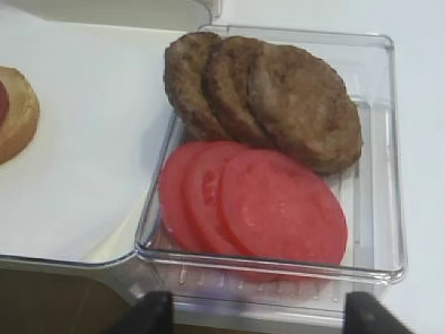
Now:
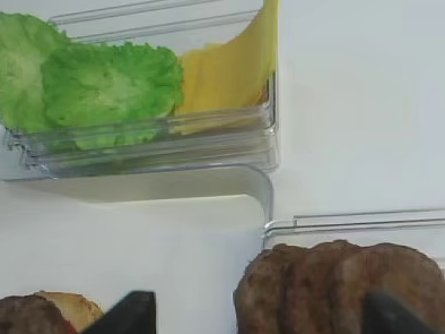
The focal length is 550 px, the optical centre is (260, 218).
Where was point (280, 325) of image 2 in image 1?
[202, 78]
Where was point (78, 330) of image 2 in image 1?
[9, 91]
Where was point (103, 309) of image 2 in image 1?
[34, 93]
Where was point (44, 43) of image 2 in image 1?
out of view
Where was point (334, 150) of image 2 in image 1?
[271, 15]
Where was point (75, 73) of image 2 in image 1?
out of view
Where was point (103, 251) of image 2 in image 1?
[42, 53]
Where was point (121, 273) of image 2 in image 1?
[57, 70]
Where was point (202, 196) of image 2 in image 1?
[146, 28]
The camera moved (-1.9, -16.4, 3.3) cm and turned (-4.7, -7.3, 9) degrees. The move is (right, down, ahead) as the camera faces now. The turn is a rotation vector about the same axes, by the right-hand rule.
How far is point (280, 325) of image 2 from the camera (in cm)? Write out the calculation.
In image 1: (202, 78)
Lens distortion: small
Corrected for the turn = (202, 78) rotated by (4.7, 7.3, -9) degrees = (246, 36)
Disparity in y = 36 - 325 = -289 px
Pixels from centre = 36 - 218 = -182 px
Depth = (focal length * move down - pixels from centre * move ahead) / disparity = (550 * (-16.4) - (-182) * 3.3) / (-289) = (-9020 - (-600.6)) / (-289) = -8419.4 / (-289) = 29.1 cm
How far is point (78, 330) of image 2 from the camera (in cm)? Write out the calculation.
In image 1: (9, 91)
Lens distortion: small
Corrected for the turn = (9, 91) rotated by (4.7, 7.3, -9) degrees = (66, 85)
Disparity in y = 85 - 330 = -245 px
Pixels from centre = 85 - 218 = -133 px
Depth = (focal length * move down - pixels from centre * move ahead) / disparity = (550 * (-16.4) - (-133) * 3.3) / (-245) = (-9020 - (-438.9)) / (-245) = -8581.1 / (-245) = 35.0 cm
